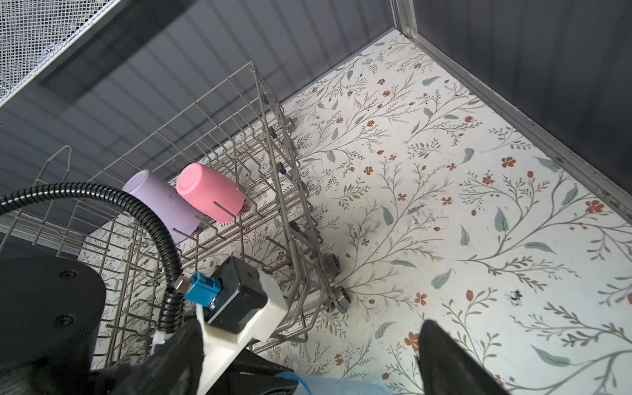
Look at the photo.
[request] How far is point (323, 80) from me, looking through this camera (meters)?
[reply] I'd estimate 0.642 m.
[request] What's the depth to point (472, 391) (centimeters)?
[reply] It's about 7.0 cm away.
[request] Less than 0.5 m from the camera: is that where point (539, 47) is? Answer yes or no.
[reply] Yes.
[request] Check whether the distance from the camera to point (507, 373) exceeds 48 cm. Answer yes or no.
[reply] No.
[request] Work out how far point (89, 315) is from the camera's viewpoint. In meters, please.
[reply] The depth is 0.120 m.
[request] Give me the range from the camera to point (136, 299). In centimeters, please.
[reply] It's roughly 55.0 cm from the lens.
